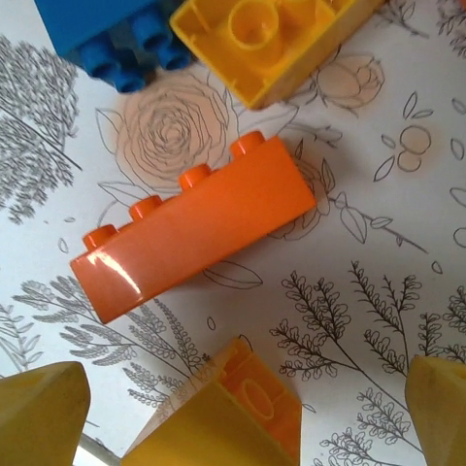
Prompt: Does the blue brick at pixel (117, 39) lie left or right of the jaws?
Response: Easy: left.

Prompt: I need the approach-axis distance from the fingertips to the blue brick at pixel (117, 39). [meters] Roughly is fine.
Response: That'd be 0.04 meters.

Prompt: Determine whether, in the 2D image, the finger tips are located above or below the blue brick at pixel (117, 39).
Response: In the 2D image, the finger tips are below the blue brick at pixel (117, 39).

